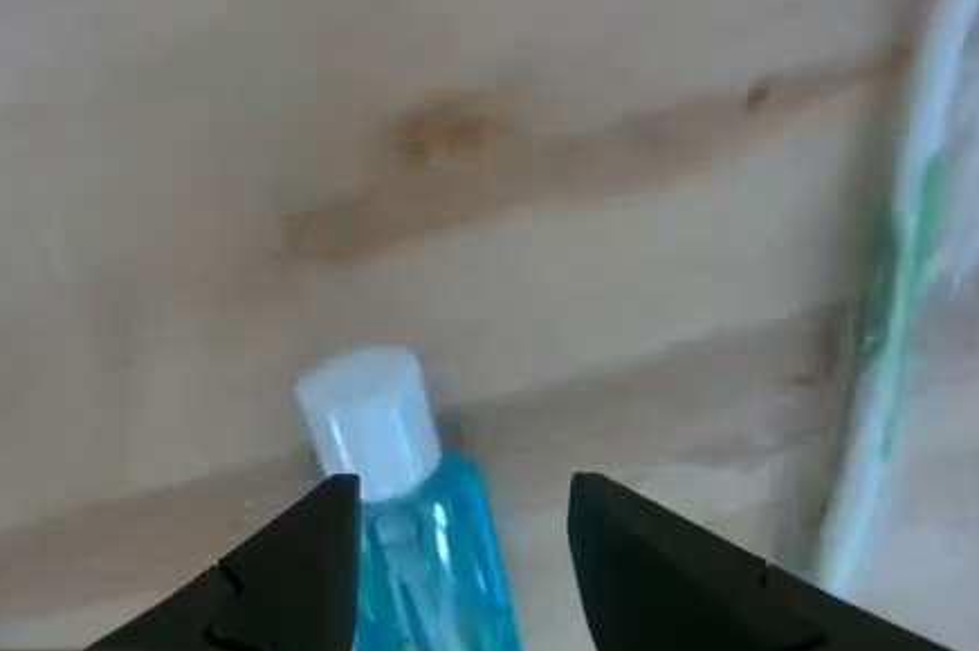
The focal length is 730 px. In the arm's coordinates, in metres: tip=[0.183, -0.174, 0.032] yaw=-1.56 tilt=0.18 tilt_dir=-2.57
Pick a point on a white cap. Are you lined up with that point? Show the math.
White cap: pixel (376, 425)
Spot straight below the gripper: (432, 394)
Error right in the picture ≈ -0.011 m
Error up in the picture ≈ -0.002 m
Picture right, in the arm's axes = (cos(yaw), sin(yaw)) = (cos(-1.56), sin(-1.56)) = (0.011, -1.000)
Picture up, in the arm's axes = (-sin(yaw), cos(yaw)) = (1.000, 0.011)
Move = error right × picture right + error up × picture up = -0.011 × (0.011, -1.000) + (-0.002) × (1.000, 0.011) = (-0.002, 0.011) m
New position = tip + move = (0.183, -0.174) + (-0.002, 0.011) = (0.181, -0.163) m
Length of the move = √((-0.002)² + 0.011²) = 0.011 m
Lined up (within 0.02 m)? 0.011 < 0.02, so yes
